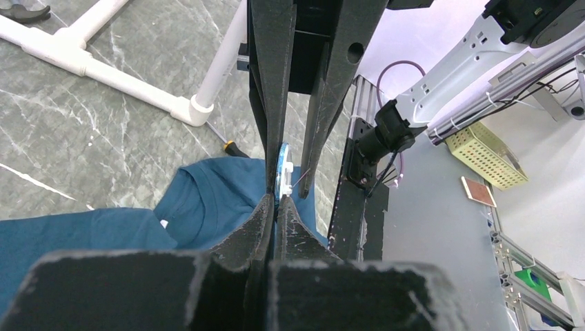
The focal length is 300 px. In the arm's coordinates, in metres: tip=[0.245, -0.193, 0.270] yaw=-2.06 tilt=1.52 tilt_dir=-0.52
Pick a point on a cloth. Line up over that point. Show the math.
Cloth: pixel (216, 189)
Spot straight below the gripper: (173, 299)
Offset right in the picture ≈ 0.023 m
Offset up in the picture ≈ 0.145 m
Picture right, in the arm's axes = (cos(yaw), sin(yaw)) = (cos(-2.06), sin(-2.06)) = (-0.470, -0.883)
Picture up, in the arm's axes = (-sin(yaw), cos(yaw)) = (0.883, -0.470)
Move = offset right * picture right + offset up * picture up = 0.023 * (-0.470, -0.883) + 0.145 * (0.883, -0.470) = (0.117, -0.088) m
Goal = tip + move = (0.245, -0.193) + (0.117, -0.088) = (0.362, -0.281) m
Length of the move = sqrt(0.117^2 + (-0.088)^2) = 0.146 m
Already lined up (within 0.02 m)? 0.146 >= 0.02, so no
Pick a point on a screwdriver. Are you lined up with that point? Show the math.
Screwdriver: pixel (232, 151)
Spot straight below the gripper: (173, 299)
Offset right in the picture ≈ 0.036 m
Offset up in the picture ≈ 0.215 m
Picture right, in the arm's axes = (cos(yaw), sin(yaw)) = (cos(-2.06), sin(-2.06)) = (-0.470, -0.883)
Picture up, in the arm's axes = (-sin(yaw), cos(yaw)) = (0.883, -0.470)
Move = offset right * picture right + offset up * picture up = 0.036 * (-0.470, -0.883) + 0.215 * (0.883, -0.470) = (0.173, -0.133) m
Goal = tip + move = (0.245, -0.193) + (0.173, -0.133) = (0.418, -0.326) m
Length of the move = sqrt(0.173^2 + (-0.133)^2) = 0.218 m
Lined up (within 0.02 m)? 0.218 >= 0.02, so no
